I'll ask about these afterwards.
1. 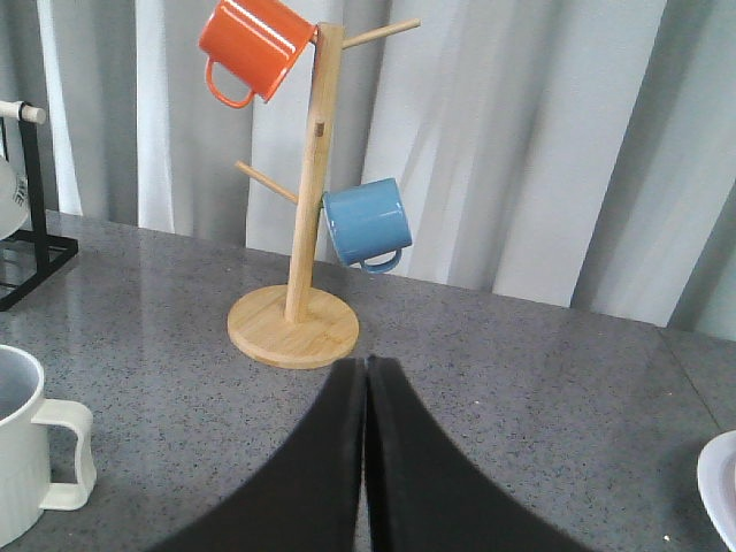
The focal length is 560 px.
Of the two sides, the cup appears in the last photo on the left.
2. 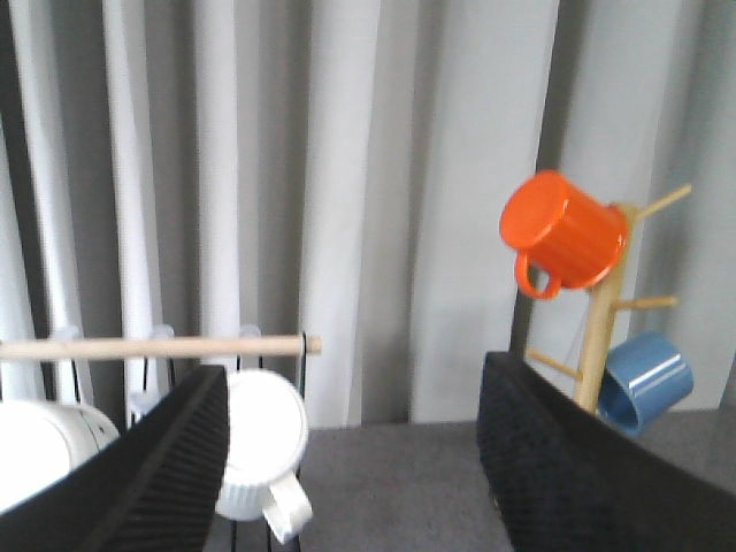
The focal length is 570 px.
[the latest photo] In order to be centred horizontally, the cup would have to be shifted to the left.
